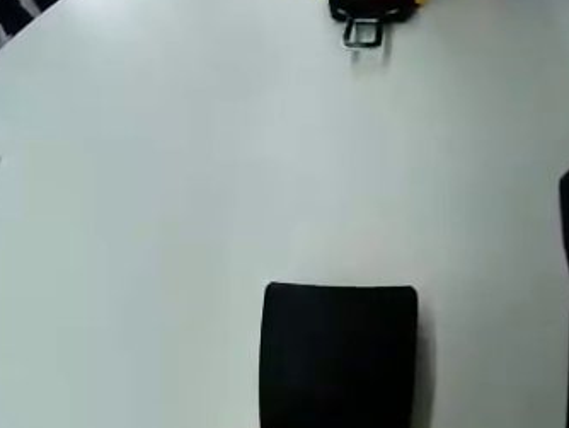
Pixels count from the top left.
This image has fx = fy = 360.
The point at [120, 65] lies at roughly 0.26 meters from the camera.
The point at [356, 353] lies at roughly 0.10 meters from the camera.
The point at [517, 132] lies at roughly 0.15 meters from the camera.
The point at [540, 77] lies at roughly 0.16 meters from the camera.
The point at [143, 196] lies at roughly 0.19 meters from the camera.
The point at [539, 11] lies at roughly 0.18 meters from the camera.
